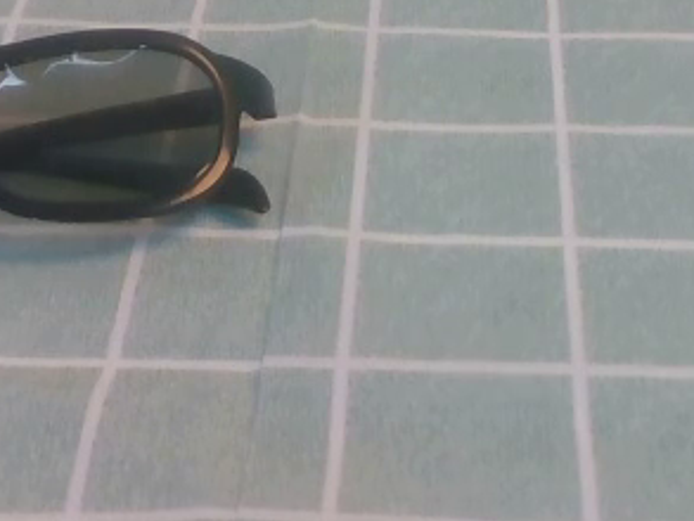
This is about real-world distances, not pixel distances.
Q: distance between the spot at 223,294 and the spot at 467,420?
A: 2.7 inches
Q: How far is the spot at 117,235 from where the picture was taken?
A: 13.8 inches
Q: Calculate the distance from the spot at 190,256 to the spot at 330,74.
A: 3.2 inches
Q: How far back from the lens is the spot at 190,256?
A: 13.6 inches
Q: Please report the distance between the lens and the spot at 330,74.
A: 15.8 inches
